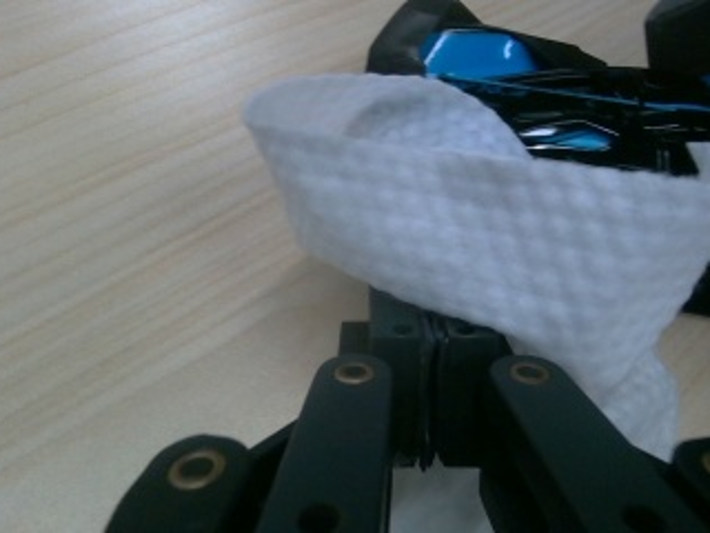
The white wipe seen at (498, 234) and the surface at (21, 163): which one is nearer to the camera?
white wipe seen at (498, 234)
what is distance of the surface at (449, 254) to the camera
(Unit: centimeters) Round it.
7
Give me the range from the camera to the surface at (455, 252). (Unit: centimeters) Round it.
7
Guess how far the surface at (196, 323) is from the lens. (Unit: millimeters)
113
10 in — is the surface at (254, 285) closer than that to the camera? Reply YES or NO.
YES
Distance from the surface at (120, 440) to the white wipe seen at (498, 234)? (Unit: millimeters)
86
